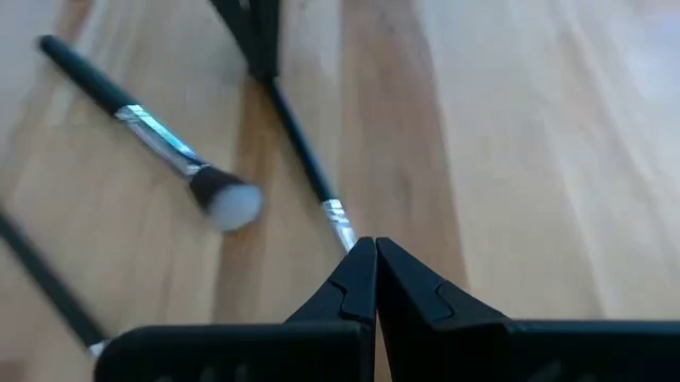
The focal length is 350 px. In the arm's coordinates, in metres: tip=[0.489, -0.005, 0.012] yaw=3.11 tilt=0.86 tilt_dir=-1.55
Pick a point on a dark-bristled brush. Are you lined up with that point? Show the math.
Dark-bristled brush: pixel (227, 197)
Going straight down, the gripper lands at: (379, 263)
Offset right in the image ≈ -0.052 m
Offset up in the image ≈ 0.019 m
Image right, in the arm's axes = (cos(yaw), sin(yaw)) = (cos(3.11), sin(3.11)) = (-1.000, 0.032)
Image up, in the arm's axes = (-sin(yaw), cos(yaw)) = (-0.032, -1.000)
Move = offset right · image right + offset up · image up = -0.052 · (-1.000, 0.032) + 0.019 · (-0.032, -1.000) = (0.051, -0.021) m
Target = tip + move = (0.489, -0.005) + (0.051, -0.021) = (0.540, -0.026) m
Length of the move = √(0.051² + (-0.021)²) = 0.055 m
Lined up (within 0.02 m)? 0.055 ≥ 0.02, so no
